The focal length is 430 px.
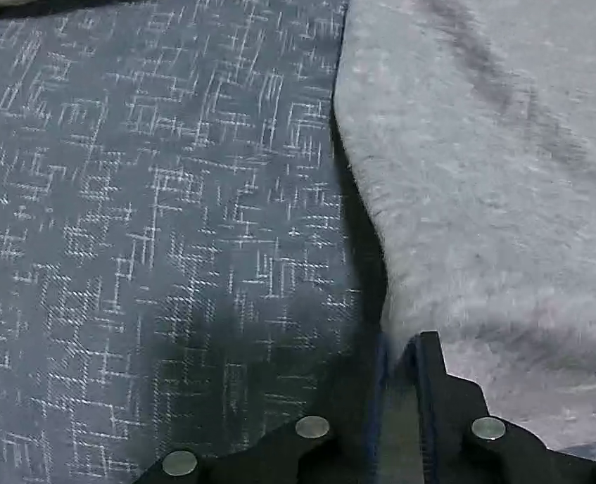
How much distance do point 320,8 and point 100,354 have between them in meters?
0.215

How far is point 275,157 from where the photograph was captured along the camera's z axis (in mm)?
202

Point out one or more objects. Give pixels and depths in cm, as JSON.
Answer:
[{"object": "blue bedspread", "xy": [80, 205], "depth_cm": 17.3}, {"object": "grey long-sleeved sweater", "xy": [537, 141], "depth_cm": 22.3}]

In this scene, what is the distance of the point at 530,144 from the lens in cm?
22.3

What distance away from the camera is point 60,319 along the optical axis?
16.0cm

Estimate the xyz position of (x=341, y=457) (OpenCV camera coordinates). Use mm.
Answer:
(7, 41, 75)

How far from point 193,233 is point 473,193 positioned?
0.434 ft

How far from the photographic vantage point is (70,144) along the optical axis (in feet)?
0.582

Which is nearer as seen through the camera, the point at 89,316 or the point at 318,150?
the point at 89,316

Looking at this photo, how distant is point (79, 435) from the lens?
15.0cm

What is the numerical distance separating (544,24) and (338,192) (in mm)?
234

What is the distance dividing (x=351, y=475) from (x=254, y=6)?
231mm

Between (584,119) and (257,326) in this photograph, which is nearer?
(257,326)

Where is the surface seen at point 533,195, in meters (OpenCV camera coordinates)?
(0.131, -0.026, 0.216)

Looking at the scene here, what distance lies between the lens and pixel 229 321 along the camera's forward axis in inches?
6.91

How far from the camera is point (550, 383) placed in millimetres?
165

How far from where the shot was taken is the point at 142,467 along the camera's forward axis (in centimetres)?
15.2

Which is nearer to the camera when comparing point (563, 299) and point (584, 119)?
point (563, 299)
